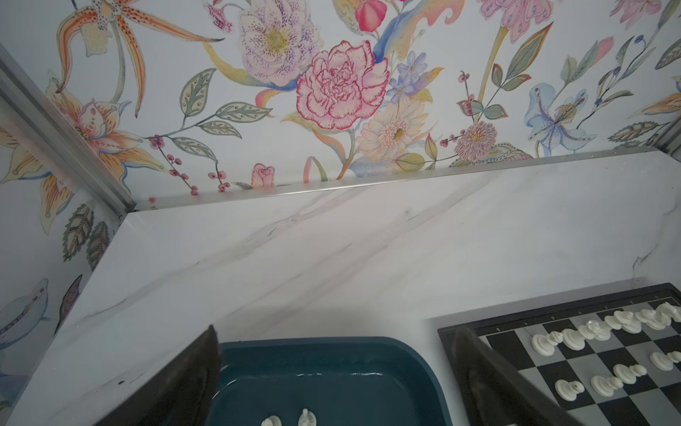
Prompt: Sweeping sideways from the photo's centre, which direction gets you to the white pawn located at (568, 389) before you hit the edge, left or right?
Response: right

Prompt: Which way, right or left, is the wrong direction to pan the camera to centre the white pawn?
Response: left

